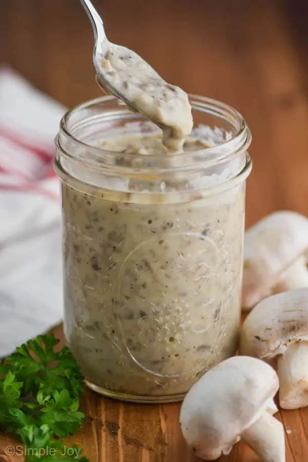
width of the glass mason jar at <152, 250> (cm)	6.8
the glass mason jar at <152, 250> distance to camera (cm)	49.3
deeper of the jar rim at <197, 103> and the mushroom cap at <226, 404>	jar rim
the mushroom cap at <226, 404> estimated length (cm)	4.0
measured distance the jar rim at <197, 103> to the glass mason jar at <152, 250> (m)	0.081
